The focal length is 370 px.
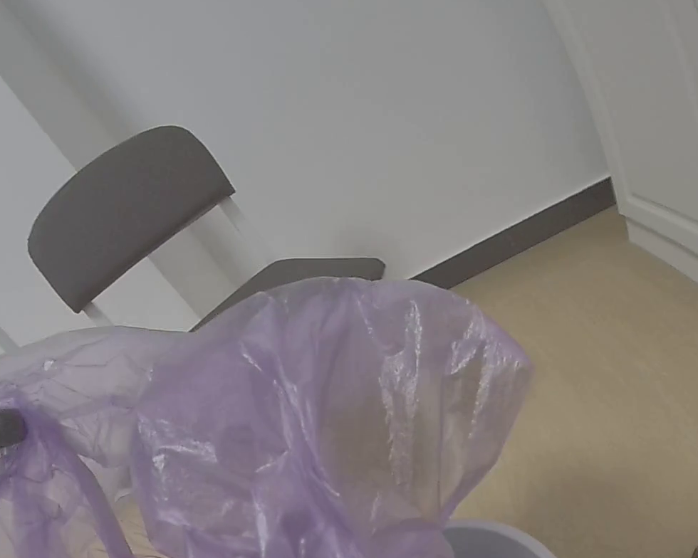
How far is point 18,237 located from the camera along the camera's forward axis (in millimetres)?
752

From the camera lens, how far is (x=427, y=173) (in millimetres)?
1044

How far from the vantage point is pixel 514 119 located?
0.991m

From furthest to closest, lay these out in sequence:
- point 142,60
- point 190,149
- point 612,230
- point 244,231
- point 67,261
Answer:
1. point 612,230
2. point 142,60
3. point 244,231
4. point 190,149
5. point 67,261

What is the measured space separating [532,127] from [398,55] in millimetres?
406

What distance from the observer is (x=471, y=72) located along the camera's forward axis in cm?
94.2

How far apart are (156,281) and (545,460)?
89.9 cm

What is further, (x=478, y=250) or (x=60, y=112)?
(x=478, y=250)

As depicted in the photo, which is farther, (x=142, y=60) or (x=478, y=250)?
(x=478, y=250)

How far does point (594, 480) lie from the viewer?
1.540 feet

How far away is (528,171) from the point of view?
1.044m

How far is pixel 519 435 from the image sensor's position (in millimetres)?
613

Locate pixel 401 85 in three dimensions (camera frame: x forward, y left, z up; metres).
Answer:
(0.953, -0.145, 0.506)

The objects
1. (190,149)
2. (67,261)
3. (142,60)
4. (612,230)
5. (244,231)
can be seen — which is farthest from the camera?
(612,230)

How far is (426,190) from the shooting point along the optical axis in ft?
3.482

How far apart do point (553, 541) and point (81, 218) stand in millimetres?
931

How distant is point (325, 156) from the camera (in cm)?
101.5

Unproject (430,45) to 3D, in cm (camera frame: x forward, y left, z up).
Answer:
(91.4, -22.1, 60.5)

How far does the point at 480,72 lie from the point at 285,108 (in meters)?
0.516

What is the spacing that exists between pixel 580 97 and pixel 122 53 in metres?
1.245

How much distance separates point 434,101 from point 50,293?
115.1 cm

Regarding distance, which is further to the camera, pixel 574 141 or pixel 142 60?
pixel 574 141

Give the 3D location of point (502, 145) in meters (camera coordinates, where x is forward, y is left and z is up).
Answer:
(1.019, -0.426, 0.379)
